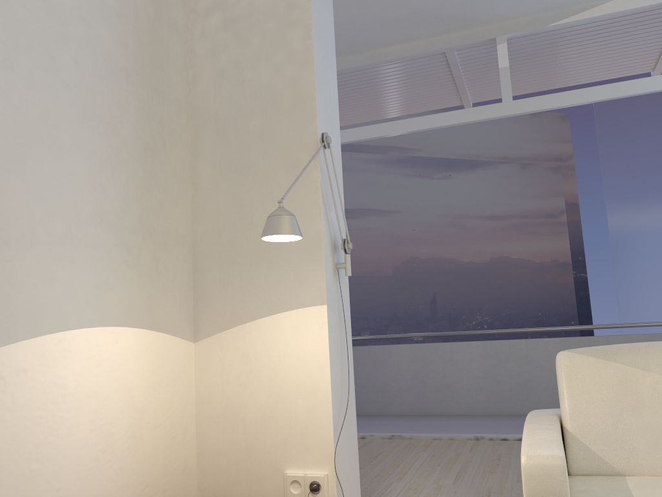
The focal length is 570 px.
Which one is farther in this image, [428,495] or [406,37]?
[406,37]

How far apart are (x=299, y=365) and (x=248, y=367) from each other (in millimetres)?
264

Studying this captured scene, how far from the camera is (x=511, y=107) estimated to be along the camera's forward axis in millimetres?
4998

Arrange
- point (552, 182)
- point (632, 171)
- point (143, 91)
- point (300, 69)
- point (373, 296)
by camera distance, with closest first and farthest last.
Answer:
point (143, 91) → point (300, 69) → point (632, 171) → point (373, 296) → point (552, 182)

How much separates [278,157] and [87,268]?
41.0 inches

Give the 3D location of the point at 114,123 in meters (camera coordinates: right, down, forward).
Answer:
(-0.92, -0.53, 2.44)

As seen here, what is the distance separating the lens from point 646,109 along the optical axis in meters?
4.66

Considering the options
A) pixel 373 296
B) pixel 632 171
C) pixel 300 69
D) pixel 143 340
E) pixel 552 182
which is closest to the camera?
pixel 143 340

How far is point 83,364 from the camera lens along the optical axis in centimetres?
215

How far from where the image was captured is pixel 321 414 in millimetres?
2582

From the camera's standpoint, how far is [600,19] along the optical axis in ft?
16.2

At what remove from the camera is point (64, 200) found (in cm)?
214

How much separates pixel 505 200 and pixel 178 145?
9059mm

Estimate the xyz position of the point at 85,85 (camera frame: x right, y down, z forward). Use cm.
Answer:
(-98, -65, 230)

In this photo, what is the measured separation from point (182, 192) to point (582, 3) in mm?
3903

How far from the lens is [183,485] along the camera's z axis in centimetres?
265

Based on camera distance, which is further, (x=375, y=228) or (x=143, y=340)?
(x=375, y=228)

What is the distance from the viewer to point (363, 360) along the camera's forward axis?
634 centimetres

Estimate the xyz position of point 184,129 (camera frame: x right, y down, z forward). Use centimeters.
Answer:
(-75, -61, 295)

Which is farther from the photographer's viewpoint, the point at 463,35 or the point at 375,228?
the point at 375,228

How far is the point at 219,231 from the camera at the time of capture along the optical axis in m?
2.87

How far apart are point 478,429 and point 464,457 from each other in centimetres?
92

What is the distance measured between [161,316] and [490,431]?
133 inches
